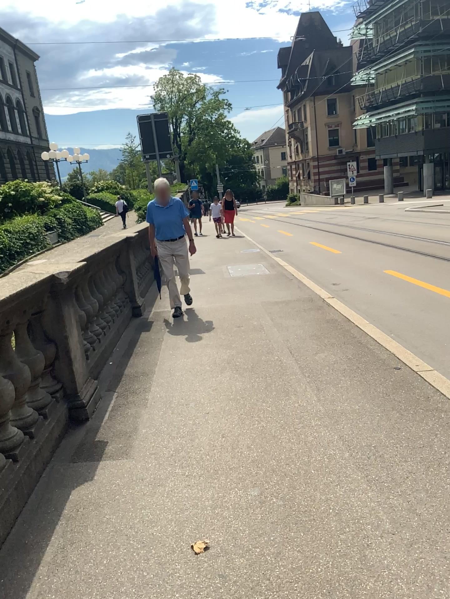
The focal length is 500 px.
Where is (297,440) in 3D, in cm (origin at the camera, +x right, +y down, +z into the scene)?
(43, 86, 294)

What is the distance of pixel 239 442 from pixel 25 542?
125 centimetres

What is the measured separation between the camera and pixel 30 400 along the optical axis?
9.47ft

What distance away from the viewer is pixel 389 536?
2080 millimetres

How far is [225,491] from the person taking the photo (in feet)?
8.13

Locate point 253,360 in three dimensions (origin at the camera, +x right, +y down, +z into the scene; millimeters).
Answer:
(253, 587, 4348)

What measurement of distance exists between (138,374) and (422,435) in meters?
2.30

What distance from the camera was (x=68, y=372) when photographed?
11.4 ft

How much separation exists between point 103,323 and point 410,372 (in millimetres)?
2840

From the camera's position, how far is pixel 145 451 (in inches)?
115

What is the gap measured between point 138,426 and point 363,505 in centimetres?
155

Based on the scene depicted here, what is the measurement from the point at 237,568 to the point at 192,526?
13.0 inches

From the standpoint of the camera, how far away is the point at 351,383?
368 centimetres

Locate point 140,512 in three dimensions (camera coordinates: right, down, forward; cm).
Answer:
(-39, 103, 235)

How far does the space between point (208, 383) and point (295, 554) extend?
6.43 feet

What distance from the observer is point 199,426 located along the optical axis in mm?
3209

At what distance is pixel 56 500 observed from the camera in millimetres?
2488

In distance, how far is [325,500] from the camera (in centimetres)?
234
